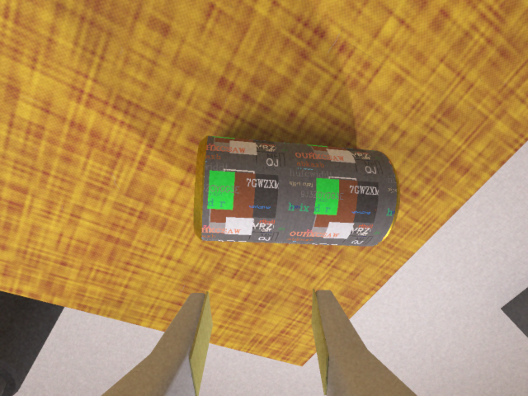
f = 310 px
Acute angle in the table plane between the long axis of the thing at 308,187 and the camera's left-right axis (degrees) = 7
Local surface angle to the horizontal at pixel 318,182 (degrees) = 41
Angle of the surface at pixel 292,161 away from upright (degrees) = 27
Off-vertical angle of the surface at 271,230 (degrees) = 76
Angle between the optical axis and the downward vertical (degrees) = 31
